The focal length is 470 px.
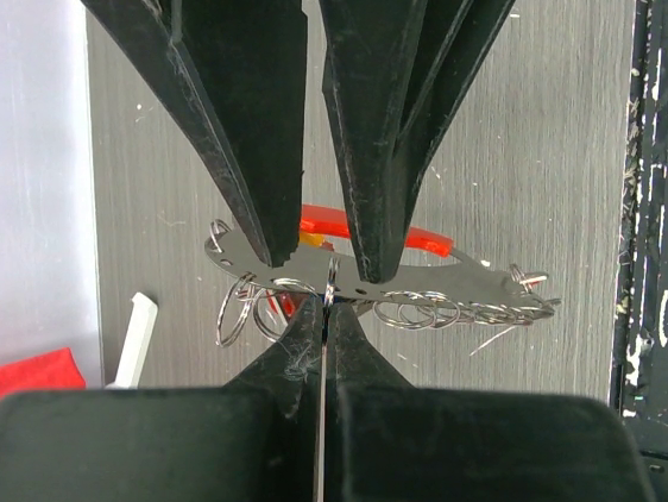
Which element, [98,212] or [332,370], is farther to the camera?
[98,212]

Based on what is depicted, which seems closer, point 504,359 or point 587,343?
point 587,343

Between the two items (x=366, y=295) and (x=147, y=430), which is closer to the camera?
(x=147, y=430)

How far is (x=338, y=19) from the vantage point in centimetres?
6.9

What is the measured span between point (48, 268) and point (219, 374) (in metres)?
0.31

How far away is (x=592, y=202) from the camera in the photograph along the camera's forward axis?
0.42 m

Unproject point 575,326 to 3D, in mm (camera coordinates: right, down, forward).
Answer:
(226, 71, 435)

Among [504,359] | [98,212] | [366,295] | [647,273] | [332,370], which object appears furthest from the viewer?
[98,212]

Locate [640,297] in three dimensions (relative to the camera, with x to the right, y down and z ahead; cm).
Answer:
(27.0, 4.1, 41.0)

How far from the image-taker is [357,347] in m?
0.10

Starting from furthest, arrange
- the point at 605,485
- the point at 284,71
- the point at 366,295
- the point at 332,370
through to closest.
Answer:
the point at 366,295
the point at 284,71
the point at 332,370
the point at 605,485

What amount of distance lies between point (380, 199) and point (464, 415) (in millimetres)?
63

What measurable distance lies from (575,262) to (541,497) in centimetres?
45.3

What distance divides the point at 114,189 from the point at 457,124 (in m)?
0.51

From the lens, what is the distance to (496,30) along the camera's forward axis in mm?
107

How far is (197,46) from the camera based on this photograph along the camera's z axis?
0.08m

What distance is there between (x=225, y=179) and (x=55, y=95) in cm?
72.5

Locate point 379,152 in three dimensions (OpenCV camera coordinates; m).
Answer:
(0.008, -0.018, 0.084)

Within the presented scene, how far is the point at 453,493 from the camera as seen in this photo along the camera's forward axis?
0.03 m

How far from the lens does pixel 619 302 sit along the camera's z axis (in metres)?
0.42

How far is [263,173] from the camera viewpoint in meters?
0.11

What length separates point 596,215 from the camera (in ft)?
1.38
